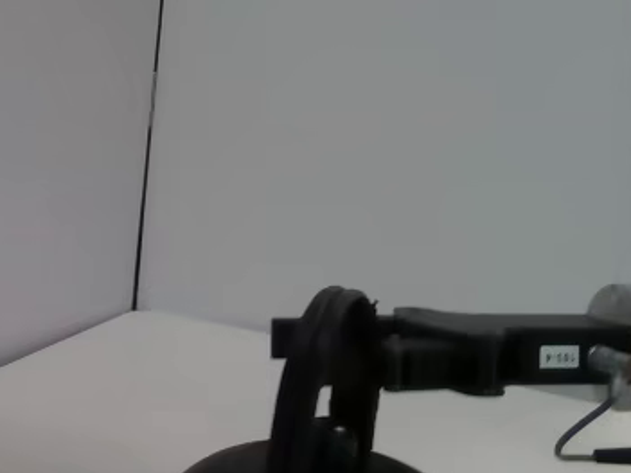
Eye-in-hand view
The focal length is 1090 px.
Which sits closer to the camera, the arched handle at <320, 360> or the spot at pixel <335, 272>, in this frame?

arched handle at <320, 360>

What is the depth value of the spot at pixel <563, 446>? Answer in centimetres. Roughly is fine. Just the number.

73

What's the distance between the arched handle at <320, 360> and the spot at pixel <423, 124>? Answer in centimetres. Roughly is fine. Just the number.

51

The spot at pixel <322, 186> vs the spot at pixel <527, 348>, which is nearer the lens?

spot at pixel <527, 348>

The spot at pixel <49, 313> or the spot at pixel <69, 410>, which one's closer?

spot at pixel <69, 410>

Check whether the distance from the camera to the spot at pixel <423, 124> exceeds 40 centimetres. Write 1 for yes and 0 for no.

1

